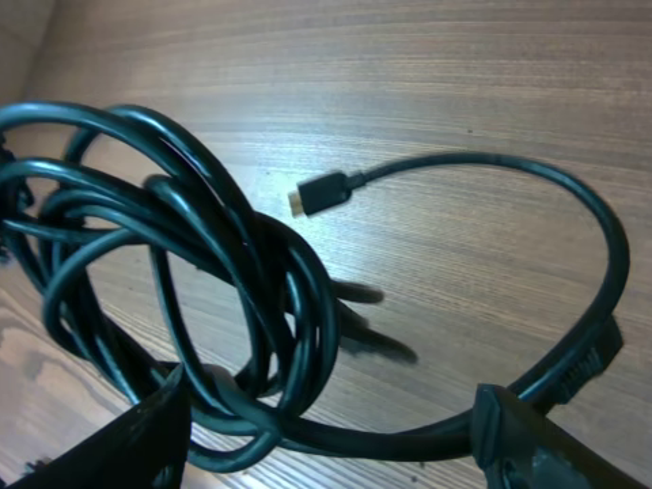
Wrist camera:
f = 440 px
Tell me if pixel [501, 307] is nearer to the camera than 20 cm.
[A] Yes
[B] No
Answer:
B
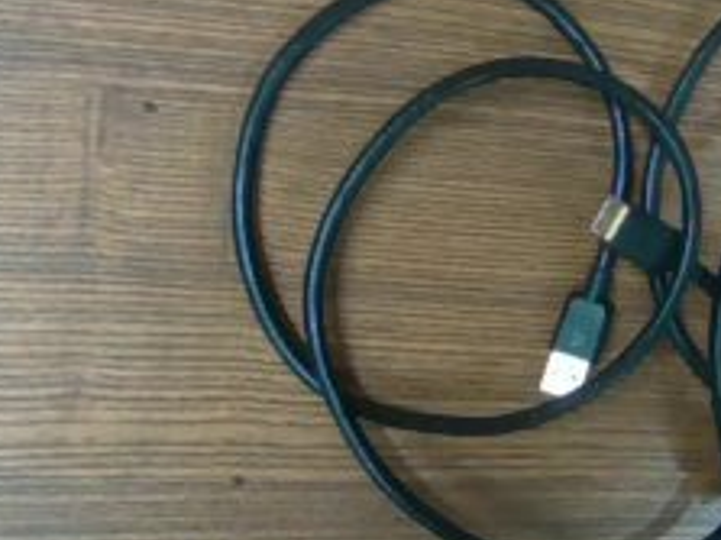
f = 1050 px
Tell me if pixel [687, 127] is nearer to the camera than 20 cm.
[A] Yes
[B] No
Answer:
B
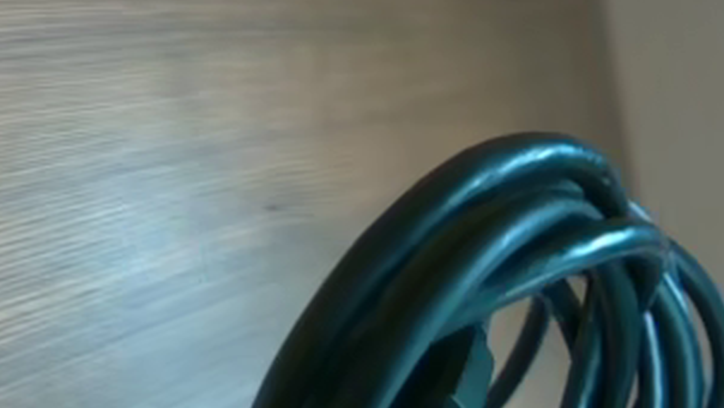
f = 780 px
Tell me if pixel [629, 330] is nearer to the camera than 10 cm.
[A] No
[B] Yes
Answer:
A
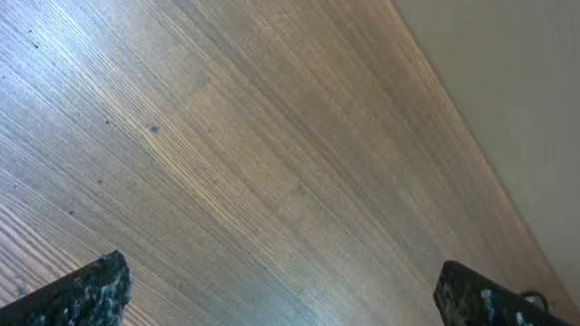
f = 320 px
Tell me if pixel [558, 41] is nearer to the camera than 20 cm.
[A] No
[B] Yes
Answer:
A
